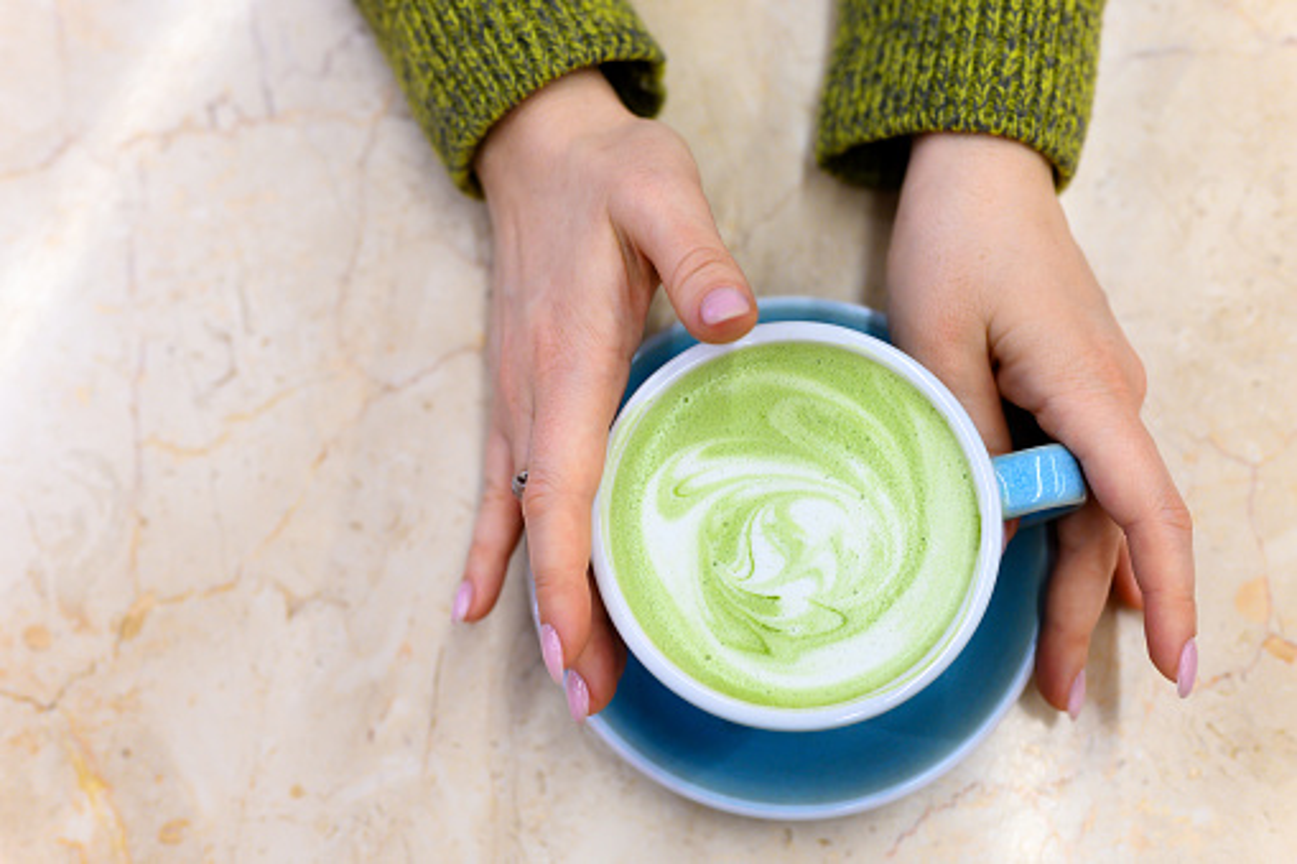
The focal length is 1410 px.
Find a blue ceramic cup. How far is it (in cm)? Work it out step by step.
Location: (989, 485)
Edges: (607, 607), (1071, 460)
Span in pixels = √((1071 − 607)² + (607 − 460)²) = 487 px
True span ≈ 12.8 cm
Depth = focal length × true span ÷ span in pixels = 1410 × 12.8 ÷ 487 = 37.1 cm
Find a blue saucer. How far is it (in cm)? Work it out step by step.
Location: (854, 748)
Edges: (722, 809), (1028, 528)
Span in pixels = √((1028 − 722)² + (809 − 528)²) = 415 px
True span ≈ 12.1 cm
Depth = focal length × true span ÷ span in pixels = 1410 × 12.1 ÷ 415 = 41.1 cm
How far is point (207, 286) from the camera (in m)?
0.479
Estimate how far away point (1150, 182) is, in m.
0.483
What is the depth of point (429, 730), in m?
0.447
